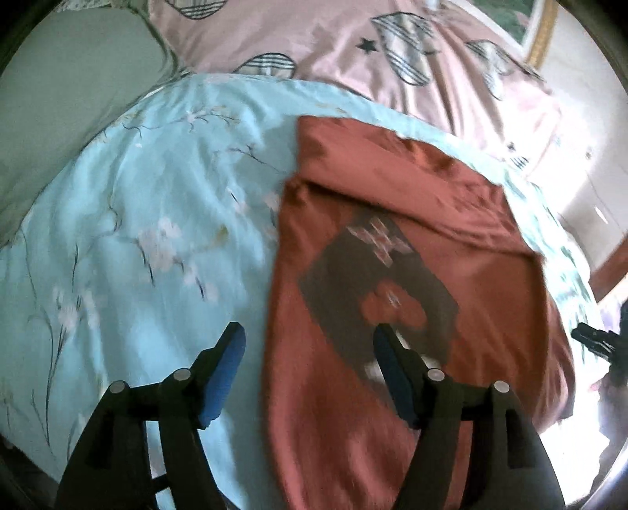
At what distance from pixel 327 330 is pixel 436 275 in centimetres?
14.6

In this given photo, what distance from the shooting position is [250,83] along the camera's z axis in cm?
37.7

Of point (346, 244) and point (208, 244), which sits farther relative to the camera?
point (346, 244)

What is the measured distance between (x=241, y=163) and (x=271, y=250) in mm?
134

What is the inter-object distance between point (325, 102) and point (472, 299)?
17.08 inches

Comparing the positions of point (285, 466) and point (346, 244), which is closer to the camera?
point (285, 466)

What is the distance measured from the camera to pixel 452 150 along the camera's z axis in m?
0.480

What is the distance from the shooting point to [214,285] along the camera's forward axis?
0.559ft

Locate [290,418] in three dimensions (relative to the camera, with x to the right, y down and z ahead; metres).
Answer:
(-0.011, 0.091, 0.122)

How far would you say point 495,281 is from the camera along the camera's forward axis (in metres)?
0.258

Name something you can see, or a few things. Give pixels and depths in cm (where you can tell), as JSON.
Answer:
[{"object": "pink bedcover", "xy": [353, 51]}, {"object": "light blue floral quilt", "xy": [137, 235], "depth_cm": 17.4}, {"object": "orange-red knit sweater", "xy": [412, 235], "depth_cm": 26.0}, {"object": "grey-green pillow", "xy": [70, 98]}]

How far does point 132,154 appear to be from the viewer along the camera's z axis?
22.7 centimetres

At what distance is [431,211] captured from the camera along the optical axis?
29.5 cm

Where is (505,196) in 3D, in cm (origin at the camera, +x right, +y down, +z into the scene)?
(43.8, -15.1, 39.4)

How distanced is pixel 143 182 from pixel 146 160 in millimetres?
46

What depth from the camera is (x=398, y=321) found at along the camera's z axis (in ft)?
0.615

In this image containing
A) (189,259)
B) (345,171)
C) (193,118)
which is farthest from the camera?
(193,118)

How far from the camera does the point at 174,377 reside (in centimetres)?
6.8
